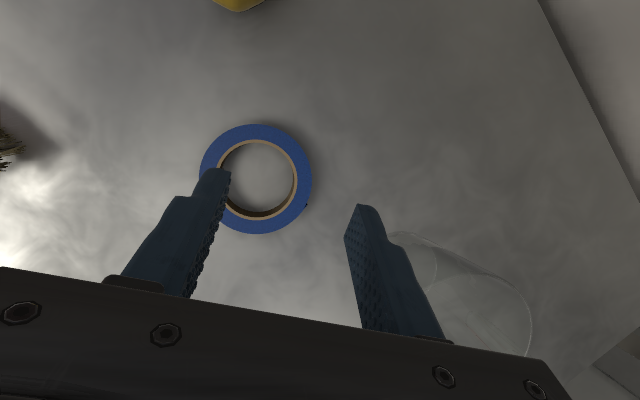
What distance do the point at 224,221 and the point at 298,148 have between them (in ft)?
0.347

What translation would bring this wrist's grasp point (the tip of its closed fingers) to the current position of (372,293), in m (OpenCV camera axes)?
(0.030, 0.028, -0.042)

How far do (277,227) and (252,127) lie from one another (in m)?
0.104

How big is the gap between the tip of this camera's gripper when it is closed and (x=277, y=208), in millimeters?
212

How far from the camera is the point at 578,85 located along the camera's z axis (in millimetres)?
396

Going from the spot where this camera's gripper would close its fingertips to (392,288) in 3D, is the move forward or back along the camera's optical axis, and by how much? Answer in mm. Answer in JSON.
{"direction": "back", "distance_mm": 47}

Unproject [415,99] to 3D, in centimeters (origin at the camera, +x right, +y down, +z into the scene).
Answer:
(10.5, -11.1, 37.1)

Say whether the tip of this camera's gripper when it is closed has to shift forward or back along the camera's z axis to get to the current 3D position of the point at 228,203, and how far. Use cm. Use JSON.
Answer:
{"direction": "forward", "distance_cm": 19.4}

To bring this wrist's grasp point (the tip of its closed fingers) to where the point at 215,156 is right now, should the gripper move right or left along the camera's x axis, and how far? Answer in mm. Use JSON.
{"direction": "left", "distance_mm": 89}

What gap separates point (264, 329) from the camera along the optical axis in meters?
0.061

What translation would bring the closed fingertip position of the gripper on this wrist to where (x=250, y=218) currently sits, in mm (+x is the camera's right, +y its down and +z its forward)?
(-58, 16, 194)

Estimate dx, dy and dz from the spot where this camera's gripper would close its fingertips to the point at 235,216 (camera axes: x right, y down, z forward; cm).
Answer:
(-7.3, 1.4, 19.1)

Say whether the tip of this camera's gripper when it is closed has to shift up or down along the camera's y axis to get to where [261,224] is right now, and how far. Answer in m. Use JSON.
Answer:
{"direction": "down", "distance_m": 0.023}

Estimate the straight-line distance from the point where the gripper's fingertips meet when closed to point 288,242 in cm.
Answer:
23.6

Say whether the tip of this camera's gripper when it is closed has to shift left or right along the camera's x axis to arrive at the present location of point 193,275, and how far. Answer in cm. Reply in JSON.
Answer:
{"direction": "left", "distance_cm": 2.1}

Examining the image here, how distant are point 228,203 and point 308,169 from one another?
8.9 cm

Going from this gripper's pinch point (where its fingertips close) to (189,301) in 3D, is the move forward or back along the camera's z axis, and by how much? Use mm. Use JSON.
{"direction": "back", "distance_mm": 91}

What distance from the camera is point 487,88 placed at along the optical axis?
0.381 meters

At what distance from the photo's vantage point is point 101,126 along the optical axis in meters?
0.332

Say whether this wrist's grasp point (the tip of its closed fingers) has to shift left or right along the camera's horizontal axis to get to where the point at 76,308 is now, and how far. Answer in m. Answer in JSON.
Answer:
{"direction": "left", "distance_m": 0.026}
